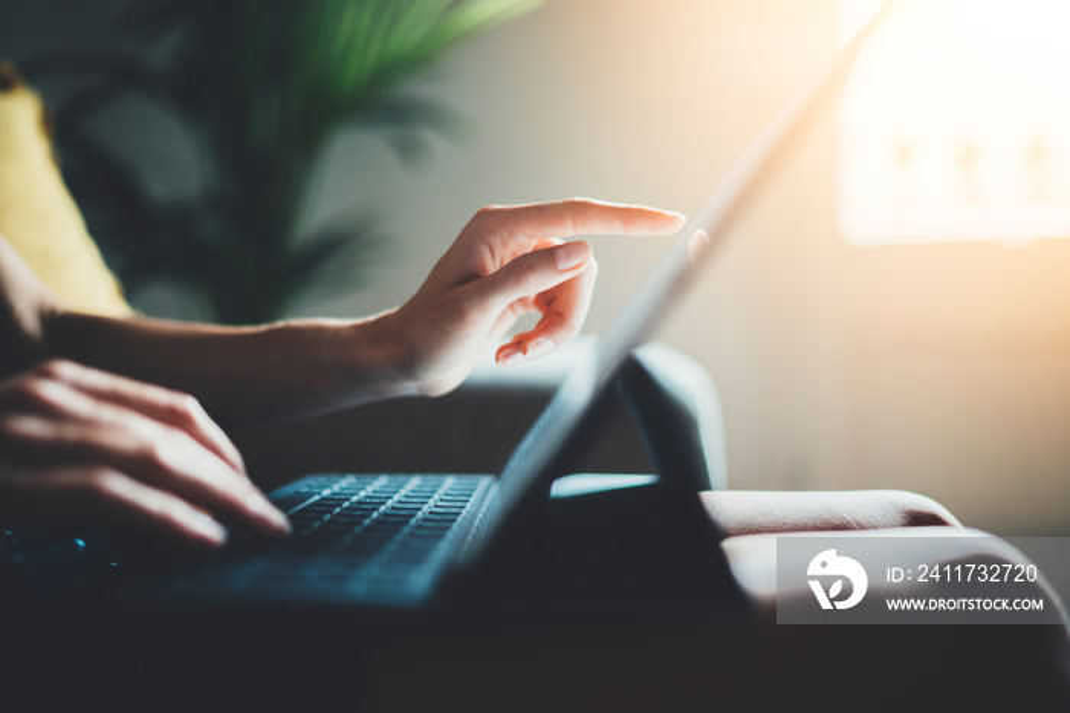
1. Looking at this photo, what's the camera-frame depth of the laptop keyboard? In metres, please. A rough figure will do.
0.38 m.
